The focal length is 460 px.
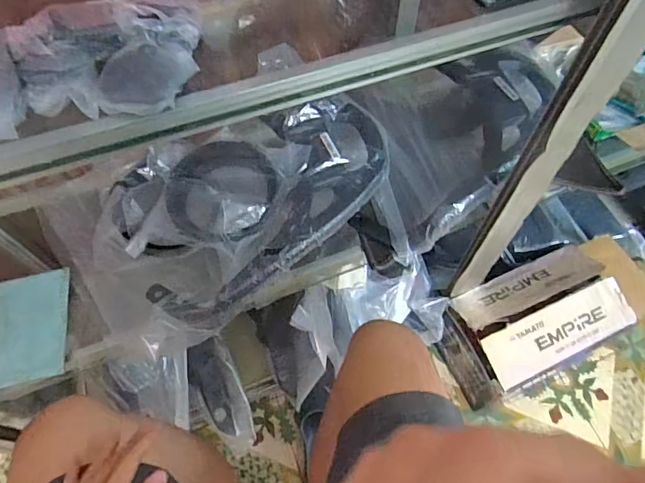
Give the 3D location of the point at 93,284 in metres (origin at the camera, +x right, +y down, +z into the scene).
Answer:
(-0.318, 0.057, 0.661)

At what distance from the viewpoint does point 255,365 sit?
3.289 ft

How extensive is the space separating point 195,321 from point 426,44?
1.408 ft

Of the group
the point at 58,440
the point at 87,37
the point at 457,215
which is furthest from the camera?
the point at 457,215

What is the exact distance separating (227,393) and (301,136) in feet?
1.79

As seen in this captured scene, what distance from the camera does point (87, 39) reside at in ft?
1.12

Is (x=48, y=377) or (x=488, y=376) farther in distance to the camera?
(x=488, y=376)

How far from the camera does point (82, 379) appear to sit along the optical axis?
1000 mm

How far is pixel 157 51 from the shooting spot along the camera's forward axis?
1.121 feet

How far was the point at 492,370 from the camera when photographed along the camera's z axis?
2.776 ft

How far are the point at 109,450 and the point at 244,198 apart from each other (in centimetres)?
34.4

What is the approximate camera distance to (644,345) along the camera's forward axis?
1047 millimetres

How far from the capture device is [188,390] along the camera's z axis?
0.92m

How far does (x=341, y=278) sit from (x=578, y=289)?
1.526ft

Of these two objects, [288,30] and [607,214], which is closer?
[288,30]

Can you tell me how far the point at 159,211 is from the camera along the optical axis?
655mm

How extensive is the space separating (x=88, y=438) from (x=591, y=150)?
2.763ft

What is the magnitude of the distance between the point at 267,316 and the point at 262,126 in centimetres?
44.1

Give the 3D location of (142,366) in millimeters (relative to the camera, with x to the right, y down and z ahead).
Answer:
(-338, 232, 911)

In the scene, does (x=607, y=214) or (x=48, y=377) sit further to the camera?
(x=607, y=214)

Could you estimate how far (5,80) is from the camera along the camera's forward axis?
31.2cm

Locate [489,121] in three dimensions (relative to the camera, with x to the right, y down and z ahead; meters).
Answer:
(0.258, -0.188, 0.692)

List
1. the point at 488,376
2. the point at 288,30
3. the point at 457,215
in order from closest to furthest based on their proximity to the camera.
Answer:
the point at 457,215, the point at 288,30, the point at 488,376
